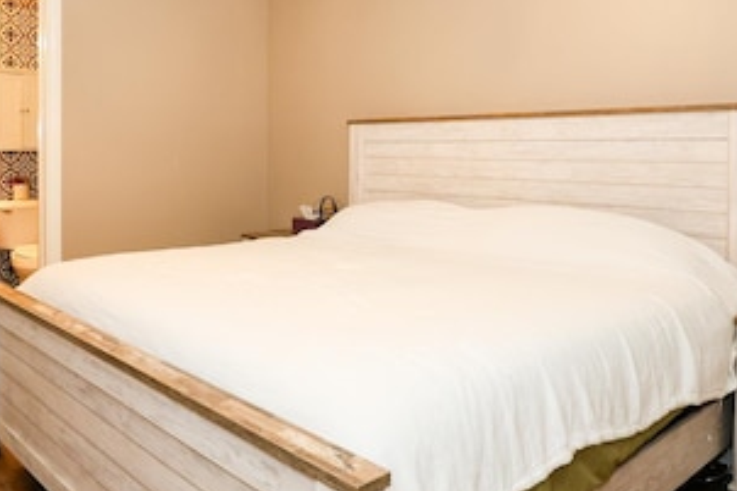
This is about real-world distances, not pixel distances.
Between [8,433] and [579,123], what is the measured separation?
2658mm

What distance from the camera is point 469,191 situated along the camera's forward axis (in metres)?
3.73

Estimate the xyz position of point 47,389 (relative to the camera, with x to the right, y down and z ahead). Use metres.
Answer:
(-1.06, 0.47, 2.28)

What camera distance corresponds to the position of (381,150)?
13.6ft

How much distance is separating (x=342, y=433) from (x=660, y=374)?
1.21 m

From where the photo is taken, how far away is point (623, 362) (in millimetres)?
2069

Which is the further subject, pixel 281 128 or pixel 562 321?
pixel 281 128

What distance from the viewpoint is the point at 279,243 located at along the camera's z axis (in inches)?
136

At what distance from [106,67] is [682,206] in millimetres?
3073

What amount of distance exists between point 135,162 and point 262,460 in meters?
3.29

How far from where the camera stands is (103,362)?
193 centimetres

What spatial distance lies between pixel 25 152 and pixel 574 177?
4.48m

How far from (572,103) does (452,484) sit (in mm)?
2444

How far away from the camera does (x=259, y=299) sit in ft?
7.08

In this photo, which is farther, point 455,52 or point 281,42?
point 281,42

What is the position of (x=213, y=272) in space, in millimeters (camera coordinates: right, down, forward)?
(-560, 96, 2550)

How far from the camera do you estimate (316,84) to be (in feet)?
15.4

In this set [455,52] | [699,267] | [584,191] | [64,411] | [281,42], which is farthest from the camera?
[281,42]

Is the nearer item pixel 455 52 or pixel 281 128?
pixel 455 52

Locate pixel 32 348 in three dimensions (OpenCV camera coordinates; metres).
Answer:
(-1.15, 0.35, 2.36)

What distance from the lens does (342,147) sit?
15.0 feet

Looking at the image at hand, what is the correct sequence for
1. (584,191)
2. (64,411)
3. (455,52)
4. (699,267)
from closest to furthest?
(64,411)
(699,267)
(584,191)
(455,52)

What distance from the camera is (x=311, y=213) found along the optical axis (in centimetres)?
457
